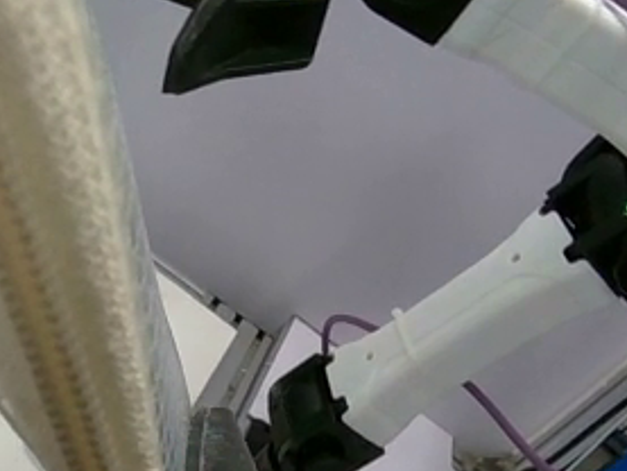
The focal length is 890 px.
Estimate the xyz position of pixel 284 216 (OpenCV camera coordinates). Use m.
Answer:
(-0.031, -0.018, 0.919)

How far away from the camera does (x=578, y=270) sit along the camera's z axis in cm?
55.6

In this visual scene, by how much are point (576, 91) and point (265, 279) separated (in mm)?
519

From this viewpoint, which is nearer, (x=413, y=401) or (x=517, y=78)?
(x=517, y=78)

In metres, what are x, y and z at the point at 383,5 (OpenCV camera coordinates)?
(0.030, -0.101, 0.412)

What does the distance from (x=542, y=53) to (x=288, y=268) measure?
20.30 inches

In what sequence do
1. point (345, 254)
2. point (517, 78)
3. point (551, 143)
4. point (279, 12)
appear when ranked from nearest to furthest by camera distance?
point (279, 12) → point (517, 78) → point (551, 143) → point (345, 254)

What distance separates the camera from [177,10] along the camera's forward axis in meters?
0.85

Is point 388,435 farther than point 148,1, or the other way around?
point 148,1

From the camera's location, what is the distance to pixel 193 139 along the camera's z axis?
2.966 feet

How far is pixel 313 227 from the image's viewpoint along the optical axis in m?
0.92

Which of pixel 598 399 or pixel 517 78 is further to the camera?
pixel 598 399

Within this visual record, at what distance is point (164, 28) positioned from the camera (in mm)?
863

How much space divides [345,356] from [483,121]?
0.31m

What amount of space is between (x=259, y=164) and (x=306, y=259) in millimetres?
112

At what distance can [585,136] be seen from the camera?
837 mm

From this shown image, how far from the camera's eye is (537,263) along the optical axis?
57.1cm

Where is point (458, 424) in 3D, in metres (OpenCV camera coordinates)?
(0.157, 0.208, 0.978)

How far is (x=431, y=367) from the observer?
0.60 m

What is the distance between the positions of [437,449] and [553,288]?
44.0 cm

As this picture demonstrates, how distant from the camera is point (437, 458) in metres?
0.95

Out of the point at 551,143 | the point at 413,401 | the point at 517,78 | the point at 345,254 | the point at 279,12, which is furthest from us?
the point at 345,254

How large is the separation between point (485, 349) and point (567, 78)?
196 mm
